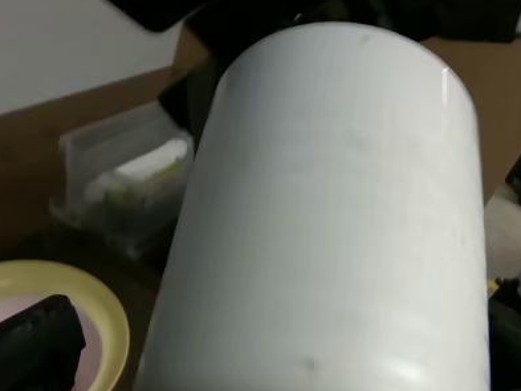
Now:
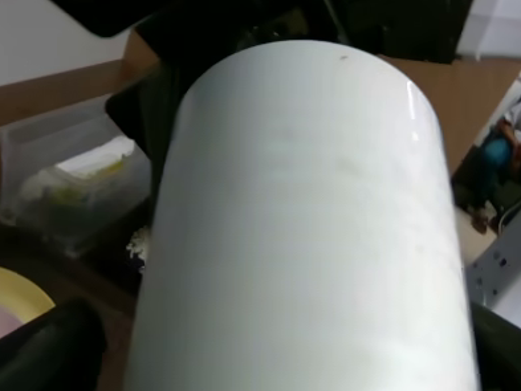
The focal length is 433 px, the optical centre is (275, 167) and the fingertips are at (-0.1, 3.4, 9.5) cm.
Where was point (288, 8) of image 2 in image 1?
out of view
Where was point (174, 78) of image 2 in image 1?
[218, 68]
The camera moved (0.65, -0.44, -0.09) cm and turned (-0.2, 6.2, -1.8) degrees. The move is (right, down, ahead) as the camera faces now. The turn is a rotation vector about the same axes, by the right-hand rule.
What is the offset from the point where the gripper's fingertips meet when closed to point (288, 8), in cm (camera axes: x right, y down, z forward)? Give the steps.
Match in image 1: out of view, so can't triangulate
Depth by eye: about 16.9 cm
Right of the camera = (x - centre x) * depth / focal length = (288 - 275) * 16.9 / 433 = 0.5 cm
Down from the camera = (y - centre y) * depth / focal length = (8 - 167) * 16.9 / 433 = -6.2 cm
From the fingertips = (right, down, depth) - fingertips = (0.5, -6.2, 16.9) - (-0.1, 3.4, 9.5) = (0.6, -9.6, 7.4) cm
Is that point where the fingertips would close? no
